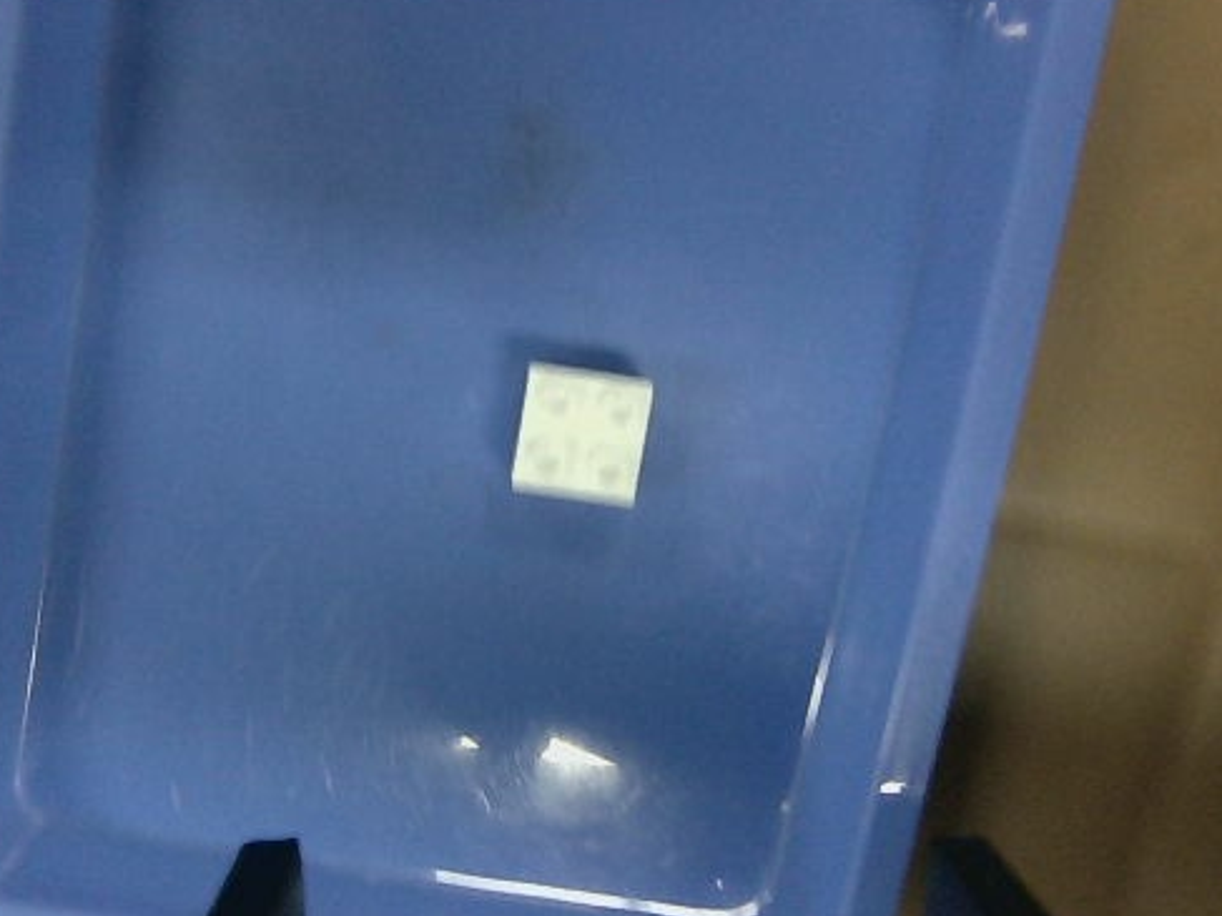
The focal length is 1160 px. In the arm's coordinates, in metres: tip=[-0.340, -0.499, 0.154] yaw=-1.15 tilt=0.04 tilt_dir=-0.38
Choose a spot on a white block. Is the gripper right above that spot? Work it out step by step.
White block: pixel (583, 425)
Where the gripper would land: (562, 603)
Offset right in the picture ~ 0.004 m
Offset up in the picture ~ 0.052 m
Picture right, in the arm's axes = (cos(yaw), sin(yaw)) = (cos(-1.15), sin(-1.15)) = (0.408, -0.913)
Picture up, in the arm's axes = (-sin(yaw), cos(yaw)) = (0.913, 0.408)
Move = offset right * picture right + offset up * picture up = 0.004 * (0.408, -0.913) + 0.052 * (0.913, 0.408) = (0.049, 0.018) m
New position = tip + move = (-0.340, -0.499) + (0.049, 0.018) = (-0.291, -0.481) m
Length of the move = sqrt(0.049**2 + 0.018**2) = 0.052 m
Lined up (within 0.02 m)? 0.052 >= 0.02, so no
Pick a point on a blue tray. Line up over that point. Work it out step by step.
Blue tray: pixel (337, 136)
Where the gripper would land: (562, 603)
Offset right in the picture ~ -0.059 m
Offset up in the picture ~ 0.128 m
Picture right, in the arm's axes = (cos(yaw), sin(yaw)) = (cos(-1.15), sin(-1.15)) = (0.408, -0.913)
Picture up, in the arm's axes = (-sin(yaw), cos(yaw)) = (0.913, 0.408)
Move = offset right * picture right + offset up * picture up = -0.059 * (0.408, -0.913) + 0.128 * (0.913, 0.408) = (0.093, 0.106) m
New position = tip + move = (-0.340, -0.499) + (0.093, 0.106) = (-0.247, -0.393) m
Length of the move = sqrt(0.093**2 + 0.106**2) = 0.141 m
Already lined up (within 0.02 m)? 0.141 >= 0.02, so no
